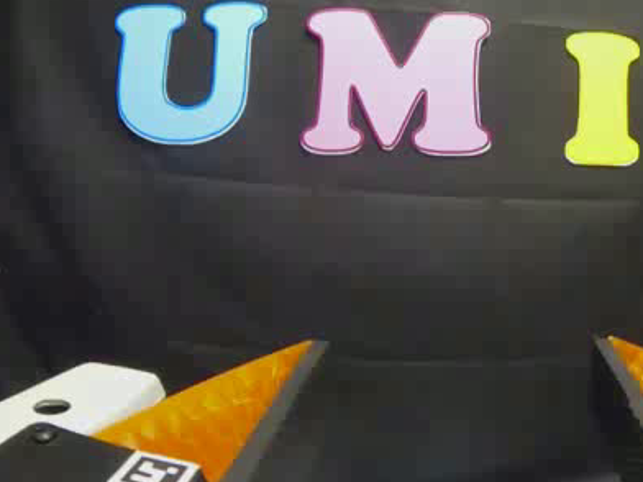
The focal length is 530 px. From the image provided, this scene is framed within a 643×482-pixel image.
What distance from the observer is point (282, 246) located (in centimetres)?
103.6

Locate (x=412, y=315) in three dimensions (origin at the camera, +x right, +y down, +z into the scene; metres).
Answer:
(0.171, 0.173, 1.035)

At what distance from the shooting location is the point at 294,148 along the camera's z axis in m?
0.999

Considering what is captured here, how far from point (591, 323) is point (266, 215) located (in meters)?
0.703

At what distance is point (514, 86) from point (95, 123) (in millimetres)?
880

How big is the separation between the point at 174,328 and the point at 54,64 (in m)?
0.700

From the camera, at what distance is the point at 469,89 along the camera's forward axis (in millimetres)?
939

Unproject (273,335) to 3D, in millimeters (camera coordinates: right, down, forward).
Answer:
(-108, 226, 1083)

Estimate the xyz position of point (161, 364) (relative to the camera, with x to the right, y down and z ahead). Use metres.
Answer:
(-0.378, 0.339, 1.146)

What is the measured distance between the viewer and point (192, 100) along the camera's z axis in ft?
3.317

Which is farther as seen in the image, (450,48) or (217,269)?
(217,269)

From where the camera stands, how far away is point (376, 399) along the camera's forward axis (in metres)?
1.096

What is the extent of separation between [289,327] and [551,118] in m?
0.711

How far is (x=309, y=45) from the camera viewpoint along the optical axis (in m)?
0.966

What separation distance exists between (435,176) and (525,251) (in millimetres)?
247

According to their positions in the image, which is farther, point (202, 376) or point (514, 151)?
point (202, 376)

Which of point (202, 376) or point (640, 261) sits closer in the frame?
point (640, 261)

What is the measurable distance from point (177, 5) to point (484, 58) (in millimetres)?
657

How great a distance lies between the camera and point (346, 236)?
1.016 m

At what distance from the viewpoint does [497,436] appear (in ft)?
3.585

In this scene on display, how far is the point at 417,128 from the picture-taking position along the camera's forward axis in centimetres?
96.5
